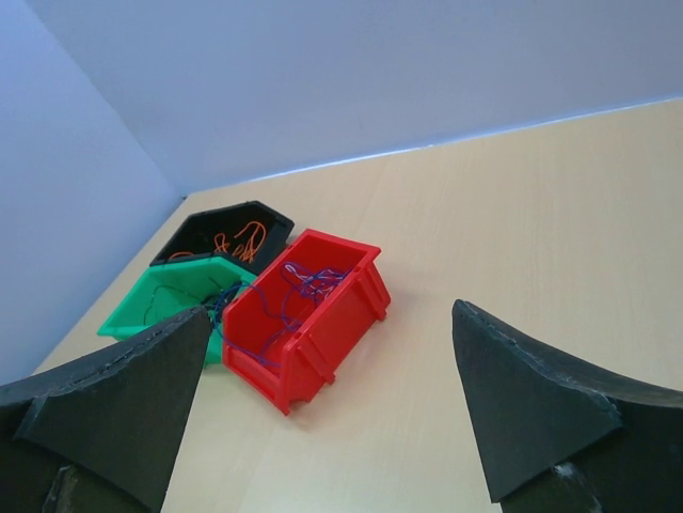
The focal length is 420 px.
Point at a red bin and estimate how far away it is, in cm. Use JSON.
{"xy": [288, 363], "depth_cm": 38.4}
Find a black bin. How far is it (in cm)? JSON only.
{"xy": [248, 234], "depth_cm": 65.7}
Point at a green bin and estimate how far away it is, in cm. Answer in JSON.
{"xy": [169, 288], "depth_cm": 60.2}
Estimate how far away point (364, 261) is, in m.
0.421
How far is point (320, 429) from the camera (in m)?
0.393
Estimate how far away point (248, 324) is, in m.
0.476
